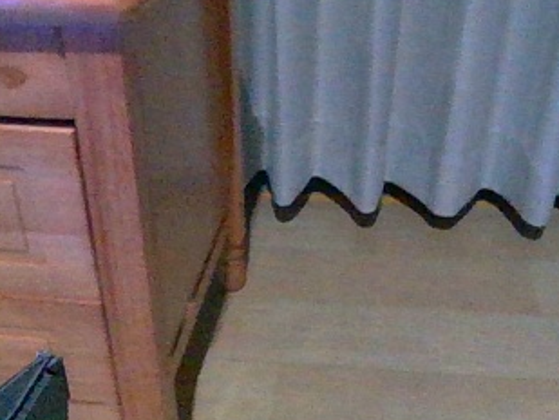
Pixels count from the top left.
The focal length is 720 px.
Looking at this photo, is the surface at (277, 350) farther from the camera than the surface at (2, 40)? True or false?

True.

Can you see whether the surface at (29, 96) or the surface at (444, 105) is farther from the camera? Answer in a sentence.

Ranking the surface at (29, 96) and the surface at (444, 105) by depth, the farther comes out as the surface at (444, 105).

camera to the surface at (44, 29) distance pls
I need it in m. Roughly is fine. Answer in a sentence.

From the viewpoint of this photo, the surface at (44, 29) is 0.44 m away.

